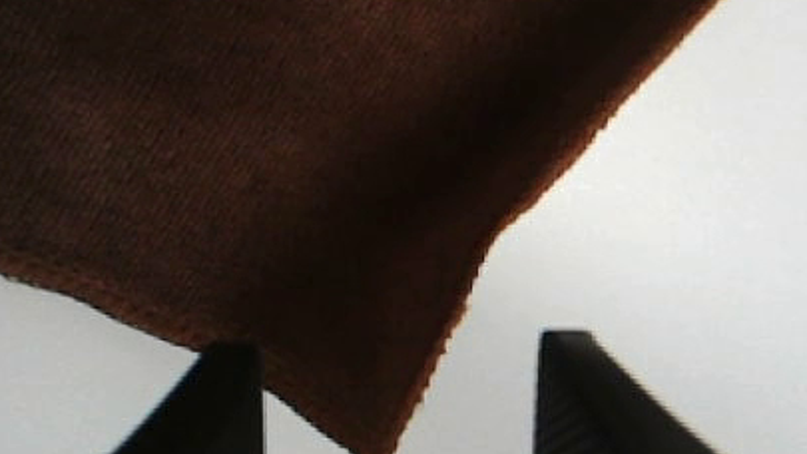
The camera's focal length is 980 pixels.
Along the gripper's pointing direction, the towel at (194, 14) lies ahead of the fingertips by 43mm.
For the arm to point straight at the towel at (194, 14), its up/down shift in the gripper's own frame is 39mm up.
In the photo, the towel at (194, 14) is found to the left of the gripper.
